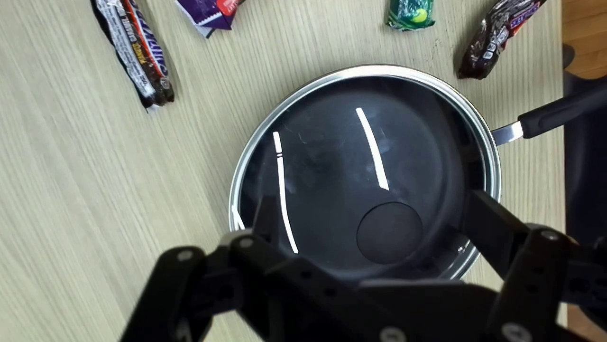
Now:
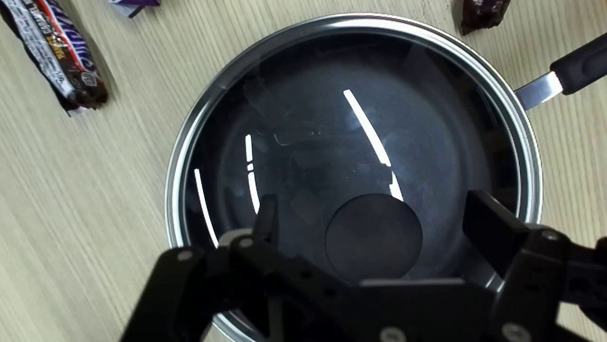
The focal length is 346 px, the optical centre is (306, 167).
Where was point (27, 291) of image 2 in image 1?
[83, 249]
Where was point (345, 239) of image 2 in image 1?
[371, 231]
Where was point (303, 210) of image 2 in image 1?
[321, 200]
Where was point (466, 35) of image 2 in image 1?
[461, 79]
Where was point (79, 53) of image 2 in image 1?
[158, 60]
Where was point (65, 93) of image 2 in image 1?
[146, 94]
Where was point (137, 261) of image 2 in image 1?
[181, 230]
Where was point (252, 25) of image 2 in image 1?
[300, 51]
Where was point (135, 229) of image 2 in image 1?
[182, 205]
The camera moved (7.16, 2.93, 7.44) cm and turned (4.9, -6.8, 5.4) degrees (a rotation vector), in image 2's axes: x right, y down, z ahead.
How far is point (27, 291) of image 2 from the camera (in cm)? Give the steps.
Match in image 1: (83, 249)
Lens distortion: small
Corrected for the turn = (83, 249) rotated by (-4.9, 6.8, -5.4) degrees = (142, 293)
Parallax in x = 142 − 27 = 115 px
Pixels from centre = 142 − 306 = -164 px
Depth = (focal length × move right − pixels from centre × move ahead) / parallax = (346 × 7.16 − (-164) × 7.44) / 115 = (2477.36 − (-1220.16)) / 115 = 3697.52 / 115 = 32.2 cm
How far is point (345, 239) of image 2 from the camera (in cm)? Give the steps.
Match in image 1: (371, 231)
Lens distortion: small
Corrected for the turn = (371, 231) rotated by (-4.9, 6.8, -5.4) degrees = (424, 256)
Parallax in x = 424 − 345 = 79 px
Pixels from centre = 424 − 306 = 118 px
Depth = (focal length × move right − pixels from centre × move ahead) / parallax = (346 × 7.16 − 118 × 7.44) / 79 = (2477.36 − 877.92) / 79 = 1599.44 / 79 = 20.2 cm
